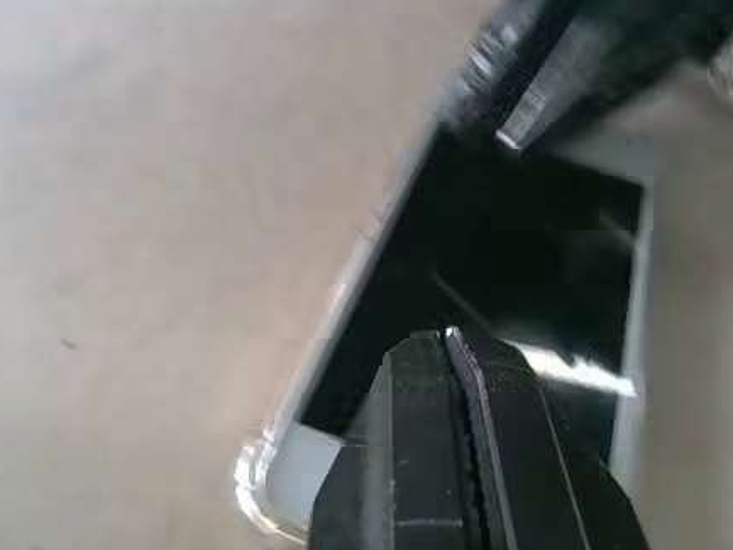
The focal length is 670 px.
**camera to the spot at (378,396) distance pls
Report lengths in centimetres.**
7.9 centimetres

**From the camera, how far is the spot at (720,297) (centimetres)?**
13.0 centimetres

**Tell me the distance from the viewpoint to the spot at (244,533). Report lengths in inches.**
3.5 inches

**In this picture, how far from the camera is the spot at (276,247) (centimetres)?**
12.5 centimetres

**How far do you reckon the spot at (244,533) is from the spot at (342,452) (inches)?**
1.1 inches

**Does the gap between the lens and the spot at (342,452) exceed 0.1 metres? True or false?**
false

